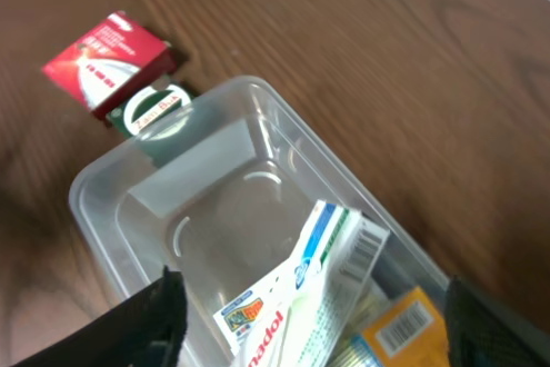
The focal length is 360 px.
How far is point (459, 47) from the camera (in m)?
0.360
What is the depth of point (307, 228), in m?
0.226
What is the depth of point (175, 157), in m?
0.233
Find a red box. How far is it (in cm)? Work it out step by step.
Pixel: (117, 59)
Edge pixels: (73, 95), (152, 34)
Apparent span = √((152 - 73)² + (95 - 34)²) = 100 px
Real span ≈ 8.6 cm
Distance = focal length · real span / apparent span = 360 · 8.6 / 100 = 31.0 cm
